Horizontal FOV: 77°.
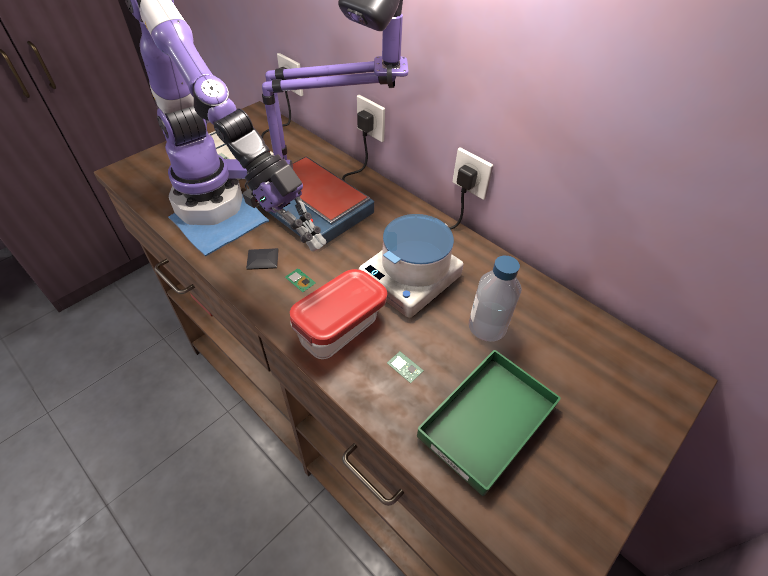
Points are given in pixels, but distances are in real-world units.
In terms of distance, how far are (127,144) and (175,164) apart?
909 mm

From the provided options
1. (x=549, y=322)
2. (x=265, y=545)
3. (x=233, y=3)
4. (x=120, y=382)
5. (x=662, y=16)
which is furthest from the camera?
(x=120, y=382)

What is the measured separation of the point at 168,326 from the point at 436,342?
1.344 m

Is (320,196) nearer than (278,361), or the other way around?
(278,361)

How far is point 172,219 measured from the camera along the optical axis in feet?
3.433

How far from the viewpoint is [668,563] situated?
4.040ft

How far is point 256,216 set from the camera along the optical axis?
1.060 metres

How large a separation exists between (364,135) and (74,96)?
3.319ft

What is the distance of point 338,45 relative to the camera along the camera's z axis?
3.445 ft

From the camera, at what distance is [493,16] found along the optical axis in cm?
76.4

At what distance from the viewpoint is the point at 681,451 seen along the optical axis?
3.243 ft

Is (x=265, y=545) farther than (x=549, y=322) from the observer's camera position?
Yes

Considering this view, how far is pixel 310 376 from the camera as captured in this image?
0.810 metres

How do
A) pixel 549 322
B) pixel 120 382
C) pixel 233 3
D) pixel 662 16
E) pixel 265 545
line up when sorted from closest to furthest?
pixel 662 16 < pixel 549 322 < pixel 233 3 < pixel 265 545 < pixel 120 382

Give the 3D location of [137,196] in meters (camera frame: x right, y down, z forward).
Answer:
(-0.565, -0.210, 1.102)

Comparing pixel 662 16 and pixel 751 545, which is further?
pixel 751 545

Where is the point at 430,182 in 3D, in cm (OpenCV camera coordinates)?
(10.5, -23.7, 108.1)

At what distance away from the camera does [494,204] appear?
98.1cm

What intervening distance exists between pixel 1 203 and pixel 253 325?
3.889ft

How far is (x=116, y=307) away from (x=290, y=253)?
4.107ft

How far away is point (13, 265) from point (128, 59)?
3.580 feet

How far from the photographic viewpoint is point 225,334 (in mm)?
1390

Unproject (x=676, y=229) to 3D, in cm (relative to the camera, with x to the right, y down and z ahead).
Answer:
(45.2, -9.0, 74.3)
